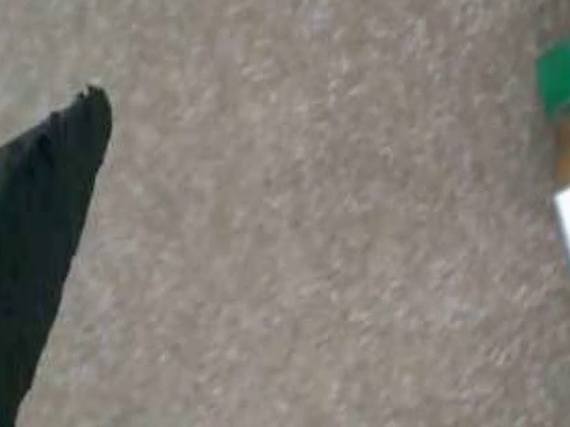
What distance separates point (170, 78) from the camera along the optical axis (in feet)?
1.047

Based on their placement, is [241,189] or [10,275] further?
[241,189]

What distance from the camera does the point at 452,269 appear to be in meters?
0.298

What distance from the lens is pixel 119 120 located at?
0.322 meters

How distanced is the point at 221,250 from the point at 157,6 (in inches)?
3.72

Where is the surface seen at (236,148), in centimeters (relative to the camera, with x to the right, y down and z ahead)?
(-2.3, -2.3, 31.3)

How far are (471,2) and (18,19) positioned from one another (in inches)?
8.69

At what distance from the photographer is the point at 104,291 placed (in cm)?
31.9

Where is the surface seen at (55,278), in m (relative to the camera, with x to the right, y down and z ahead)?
(-0.038, 0.008, 0.115)

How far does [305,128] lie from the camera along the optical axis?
30.9cm

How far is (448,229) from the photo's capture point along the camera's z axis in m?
0.298

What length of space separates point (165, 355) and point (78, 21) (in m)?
0.128

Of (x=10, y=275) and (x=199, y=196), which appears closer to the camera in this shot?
(x=10, y=275)

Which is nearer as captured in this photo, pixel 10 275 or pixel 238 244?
pixel 10 275

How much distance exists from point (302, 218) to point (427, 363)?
0.074 meters

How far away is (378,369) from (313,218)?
58 mm

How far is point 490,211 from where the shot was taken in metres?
0.296

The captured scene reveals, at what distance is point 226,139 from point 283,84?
0.033m

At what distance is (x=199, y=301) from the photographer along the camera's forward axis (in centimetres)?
31.2

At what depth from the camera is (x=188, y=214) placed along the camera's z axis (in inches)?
12.39

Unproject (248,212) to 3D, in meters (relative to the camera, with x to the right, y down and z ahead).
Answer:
(-0.017, -0.001, 0.311)
